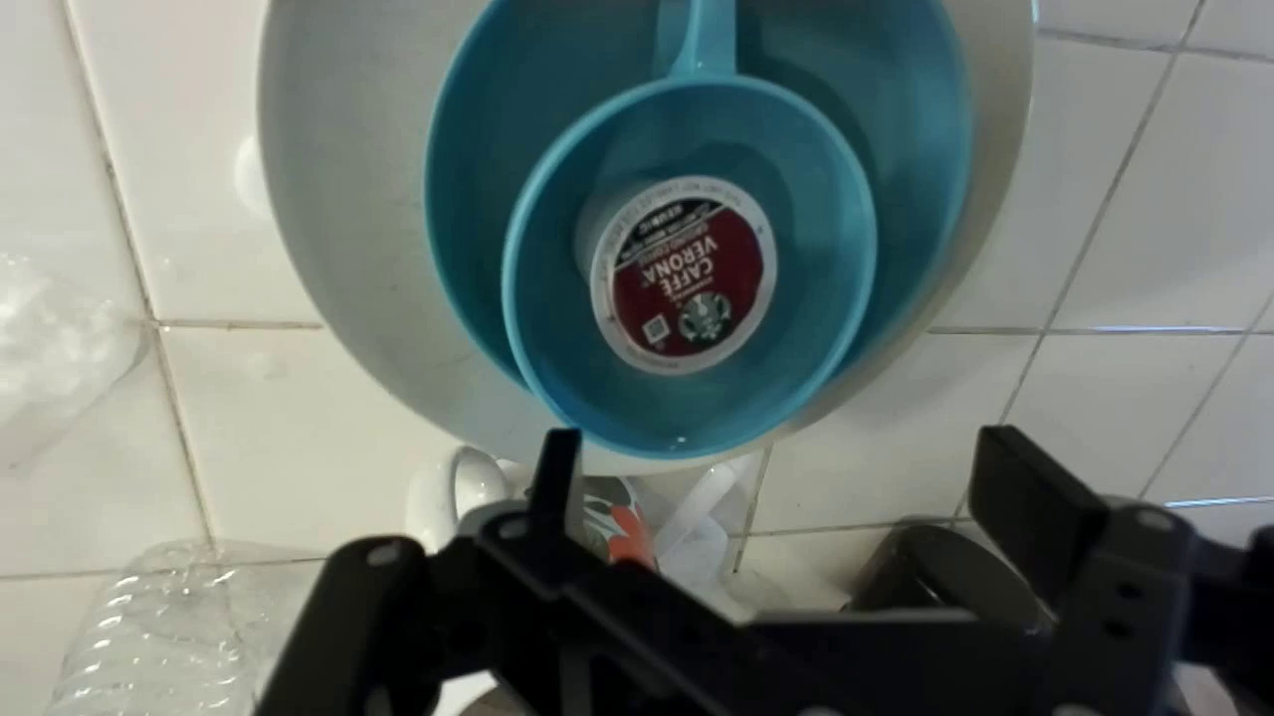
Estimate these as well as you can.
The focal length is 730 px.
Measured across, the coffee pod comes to 4.8 centimetres.
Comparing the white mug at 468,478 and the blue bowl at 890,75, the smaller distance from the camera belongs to the blue bowl.
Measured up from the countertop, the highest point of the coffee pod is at 6.9 centimetres.
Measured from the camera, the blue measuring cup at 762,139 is 17.9 centimetres away.
